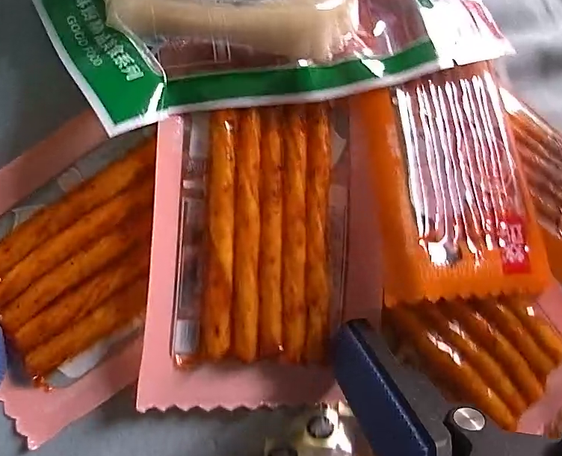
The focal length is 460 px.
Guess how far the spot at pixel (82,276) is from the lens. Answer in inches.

4.1 in.

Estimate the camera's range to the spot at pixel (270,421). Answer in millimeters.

117 mm.

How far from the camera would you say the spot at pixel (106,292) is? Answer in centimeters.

10.6 cm.

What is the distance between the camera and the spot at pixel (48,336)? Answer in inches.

4.0 in.

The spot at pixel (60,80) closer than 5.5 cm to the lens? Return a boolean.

False

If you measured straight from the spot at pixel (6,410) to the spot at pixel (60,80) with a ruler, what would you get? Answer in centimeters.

9.0 cm.

